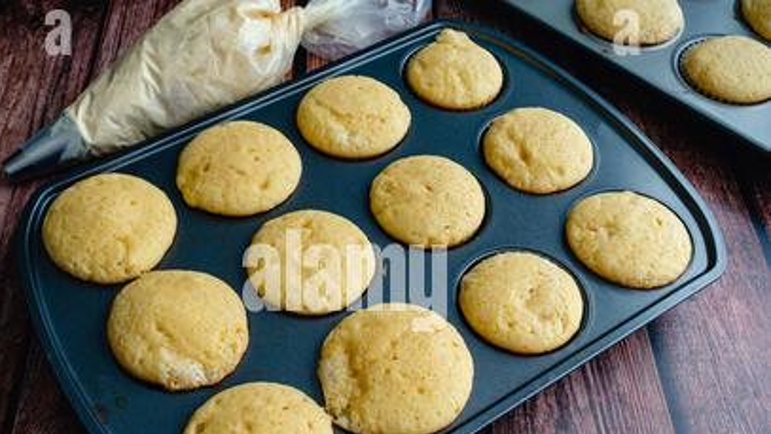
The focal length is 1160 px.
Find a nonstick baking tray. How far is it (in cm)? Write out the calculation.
Pixel: (296, 340)
Edges: (69, 397), (665, 158)
Size in pixels = sqrt((665 - 69)**2 + (397 - 158)**2) = 642 px
Physical size ~ 34.5 cm
Distance = focal length * physical size / size in pixels = 1160 * 34.5 / 642 = 62.3 cm
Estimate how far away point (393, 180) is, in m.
0.669
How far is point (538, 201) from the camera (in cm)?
67.6
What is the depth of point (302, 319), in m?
0.622
